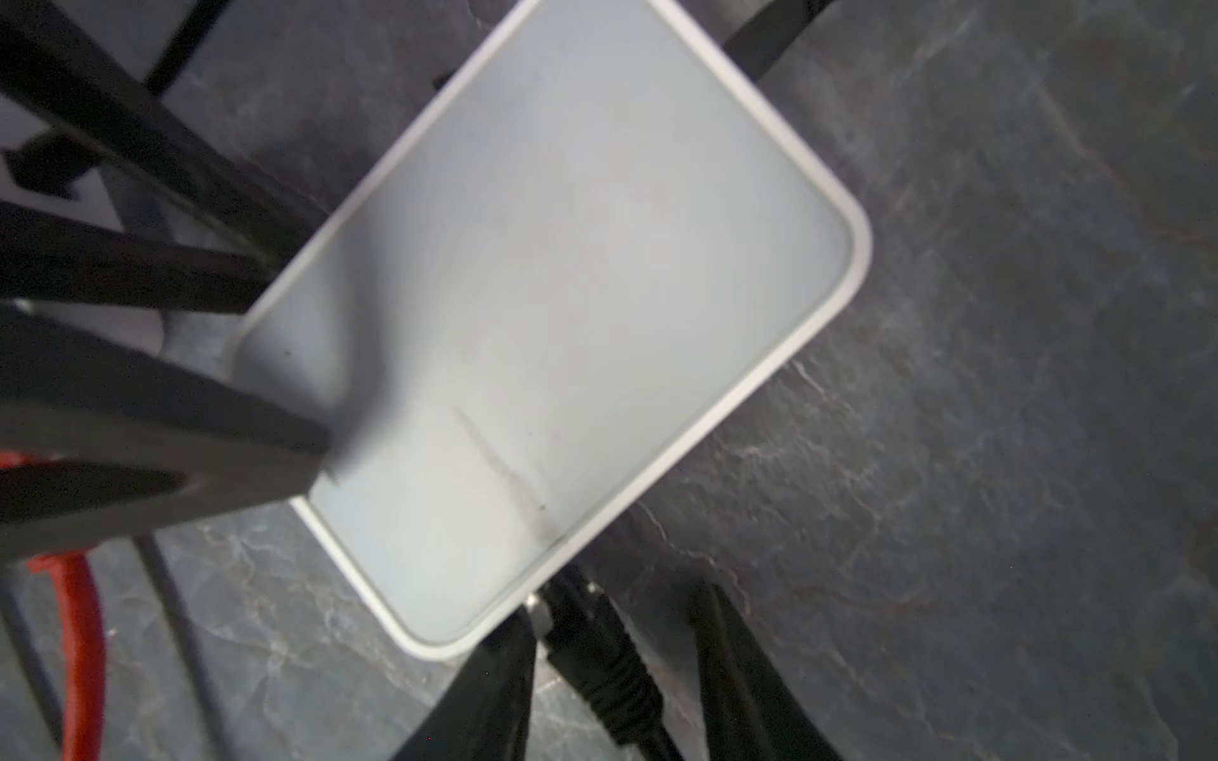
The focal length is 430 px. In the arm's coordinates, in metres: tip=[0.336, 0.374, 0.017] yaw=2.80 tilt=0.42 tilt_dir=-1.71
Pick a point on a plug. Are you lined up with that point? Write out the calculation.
Plug: at (593, 659)
Spot straight below the gripper: (610, 609)
Offset right in the image ~ -0.002 m
Offset up in the image ~ -0.005 m
Image right, in the arm's axes = (cos(yaw), sin(yaw)) = (cos(2.80), sin(2.80)) = (-0.942, 0.335)
Image up, in the arm's axes = (-sin(yaw), cos(yaw)) = (-0.335, -0.942)
Move = offset right * image right + offset up * image up = -0.002 * (-0.942, 0.335) + (-0.005) * (-0.335, -0.942) = (0.004, 0.004) m
Target = tip + move = (0.336, 0.374) + (0.004, 0.004) = (0.340, 0.378) m
Distance to move = sqrt(0.004**2 + 0.004**2) = 0.006 m
Lined up (within 0.02 m)? 0.006 < 0.02, so yes
